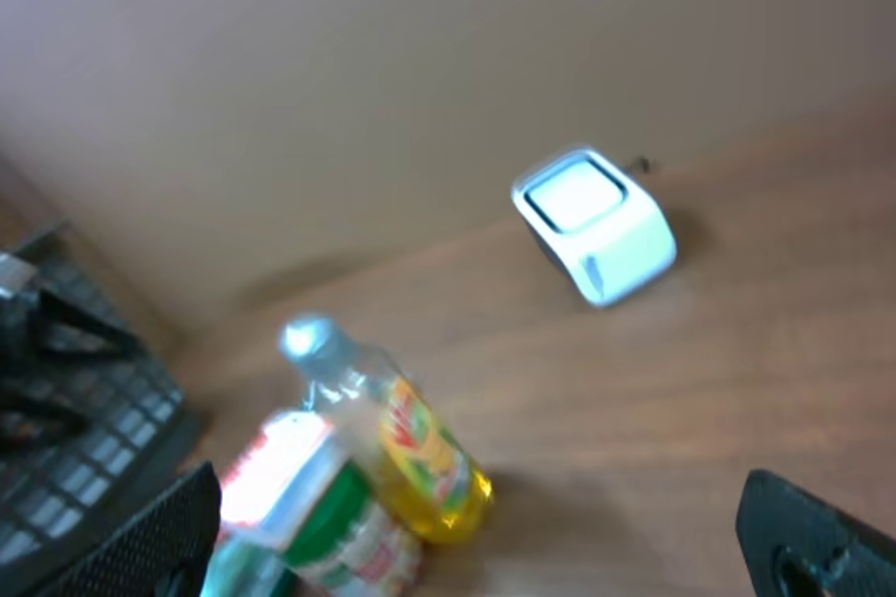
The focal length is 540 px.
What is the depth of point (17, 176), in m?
0.879
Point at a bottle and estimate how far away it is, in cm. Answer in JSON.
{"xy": [430, 486], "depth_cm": 31.1}
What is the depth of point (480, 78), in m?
0.582
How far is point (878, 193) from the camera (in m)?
0.392
